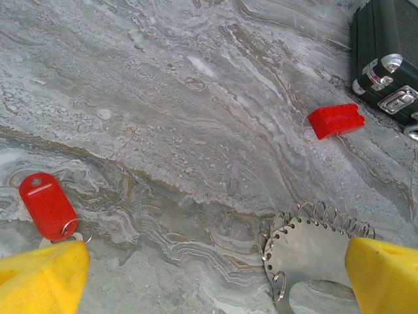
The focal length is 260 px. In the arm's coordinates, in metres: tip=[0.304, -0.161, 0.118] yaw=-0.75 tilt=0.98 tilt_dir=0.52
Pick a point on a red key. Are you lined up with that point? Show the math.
Red key: at (47, 206)
Going straight down, the gripper lands at: (156, 270)
Offset right in the picture ≈ -0.075 m
Offset up in the picture ≈ 0.035 m
Picture right, in the arm's axes = (cos(yaw), sin(yaw)) = (cos(-0.75), sin(-0.75)) = (0.732, -0.682)
Picture up, in the arm's axes = (-sin(yaw), cos(yaw)) = (0.682, 0.732)
Move = offset right × picture right + offset up × picture up = -0.075 × (0.732, -0.682) + 0.035 × (0.682, 0.732) = (-0.031, 0.077) m
Target = tip + move = (0.304, -0.161) + (-0.031, 0.077) = (0.273, -0.084) m
Distance to move = √((-0.031)² + 0.077²) = 0.083 m
Lined up (within 0.02 m)? 0.083 ≥ 0.02, so no
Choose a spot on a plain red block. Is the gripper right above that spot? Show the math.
Plain red block: at (335, 120)
Going straight down, the gripper lands at: (156, 270)
Offset right in the picture ≈ 0.180 m
Offset up in the picture ≈ 0.156 m
Picture right, in the arm's axes = (cos(yaw), sin(yaw)) = (cos(-0.75), sin(-0.75)) = (0.732, -0.682)
Picture up, in the arm's axes = (-sin(yaw), cos(yaw)) = (0.682, 0.732)
Move = offset right × picture right + offset up × picture up = 0.180 × (0.732, -0.682) + 0.156 × (0.682, 0.732) = (0.238, -0.009) m
Target = tip + move = (0.304, -0.161) + (0.238, -0.009) = (0.542, -0.170) m
Distance to move = √(0.238² + (-0.009)²) = 0.238 m
Lined up (within 0.02 m)? 0.238 ≥ 0.02, so no
